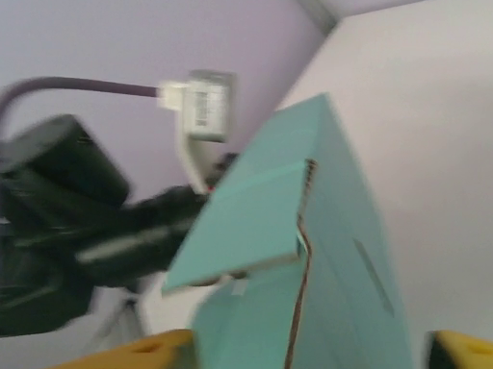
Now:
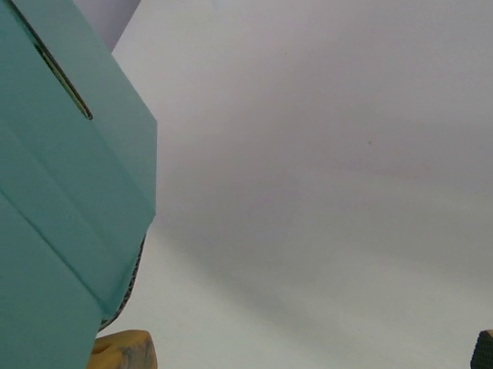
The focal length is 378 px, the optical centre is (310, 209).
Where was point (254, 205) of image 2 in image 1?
[417, 265]
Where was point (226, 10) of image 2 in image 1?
[401, 75]
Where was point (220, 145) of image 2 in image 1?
[386, 202]
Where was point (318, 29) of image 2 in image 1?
out of view
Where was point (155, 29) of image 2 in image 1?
[328, 78]
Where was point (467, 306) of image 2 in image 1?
out of view
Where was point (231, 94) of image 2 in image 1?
[401, 157]
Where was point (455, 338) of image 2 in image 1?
out of view
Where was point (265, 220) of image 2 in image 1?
[426, 282]
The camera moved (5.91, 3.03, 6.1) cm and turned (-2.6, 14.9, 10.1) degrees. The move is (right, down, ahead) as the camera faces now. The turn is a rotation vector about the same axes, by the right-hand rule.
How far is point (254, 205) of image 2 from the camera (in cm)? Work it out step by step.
Match in image 1: (417, 265)
Lens distortion: small
With the camera's turn undone = (417, 265) rotated by (2.6, -14.9, -10.1) degrees = (322, 235)
Shift in x = 322 - 254 = 68 px
Pixels from centre = 322 - 310 = 12 px
Depth = (focal length * move right - pixels from centre * move ahead) / shift = (378 * 5.91 - 12 * 6.1) / 68 = (2233.98 - 73.2) / 68 = 2160.78 / 68 = 31.8 cm
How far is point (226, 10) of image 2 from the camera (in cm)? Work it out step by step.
Match in image 1: (401, 75)
Lens distortion: small
With the camera's turn undone = (401, 75) rotated by (2.6, -14.9, -10.1) degrees = (276, 53)
Shift in x = 276 - 226 = 50 px
Pixels from centre = 276 - 310 = -34 px
Depth = (focal length * move right - pixels from centre * move ahead) / shift = (378 * 5.91 - (-34) * 6.1) / 50 = (2233.98 - (-207.4)) / 50 = 2441.38 / 50 = 48.8 cm
